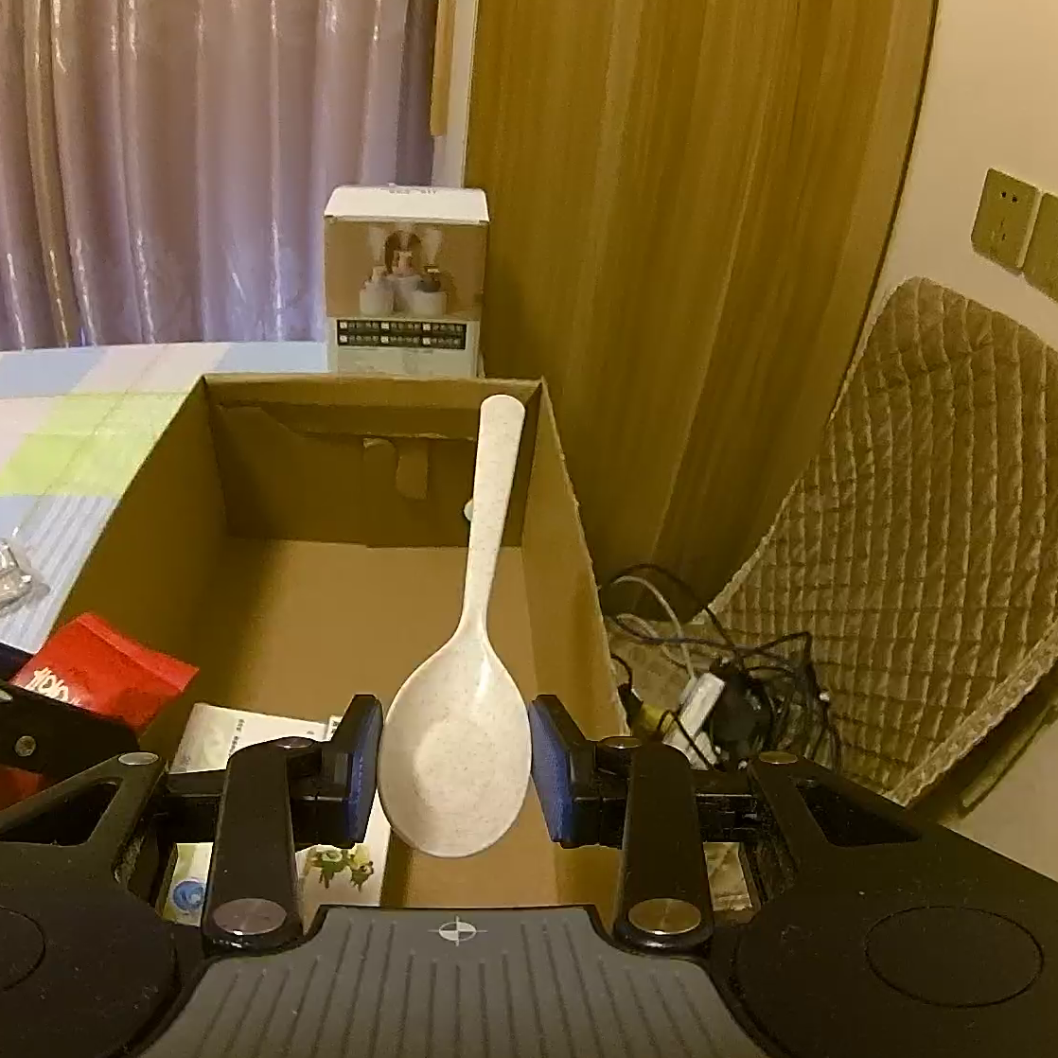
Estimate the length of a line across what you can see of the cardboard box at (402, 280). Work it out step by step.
Physical span ≈ 13.2 cm
Endpoints: (323, 278), (483, 283)
Span in pixels = sqrt((483 - 323)^2 + (283 - 278)^2) = 160 px
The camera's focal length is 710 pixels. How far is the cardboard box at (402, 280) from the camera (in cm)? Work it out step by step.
Depth = focal length * physical span / span in pixels = 710 * 13.2 / 160 = 58.6 cm
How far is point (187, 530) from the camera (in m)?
0.400
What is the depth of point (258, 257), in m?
1.504
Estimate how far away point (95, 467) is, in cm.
55.1
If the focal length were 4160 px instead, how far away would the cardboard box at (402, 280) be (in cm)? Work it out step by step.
Depth = focal length * physical span / span in pixels = 4160 * 13.2 / 160 = 343.2 cm
